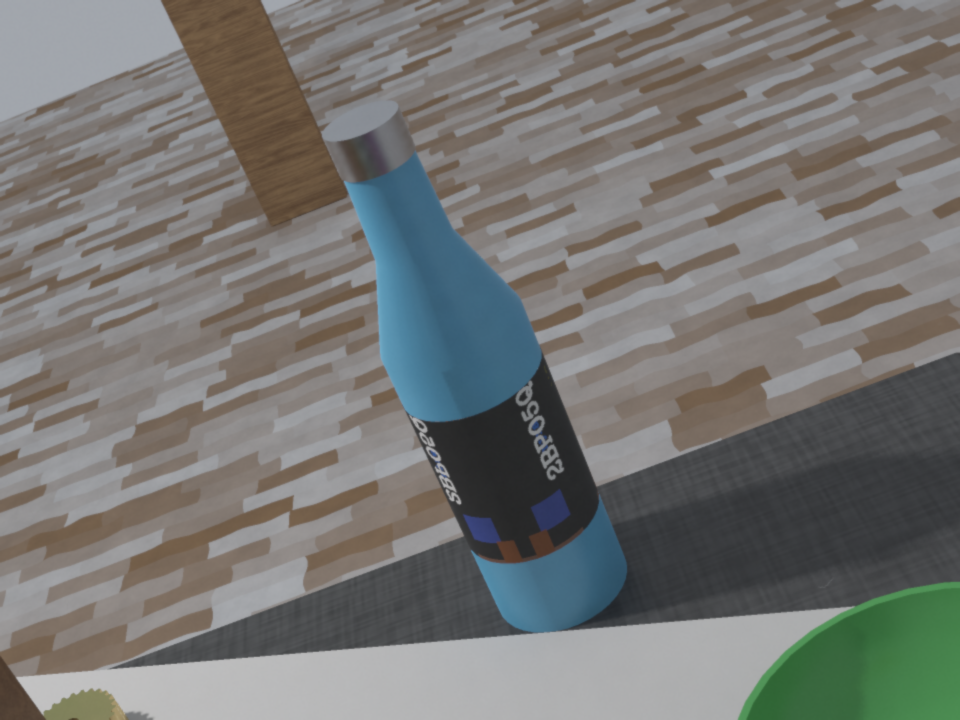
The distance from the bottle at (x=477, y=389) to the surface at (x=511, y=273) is 212.3 cm.
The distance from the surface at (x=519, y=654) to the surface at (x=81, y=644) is 170.2 cm.
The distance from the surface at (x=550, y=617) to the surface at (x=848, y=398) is 18.0 cm.
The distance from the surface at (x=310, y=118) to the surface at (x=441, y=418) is 266.7 cm.
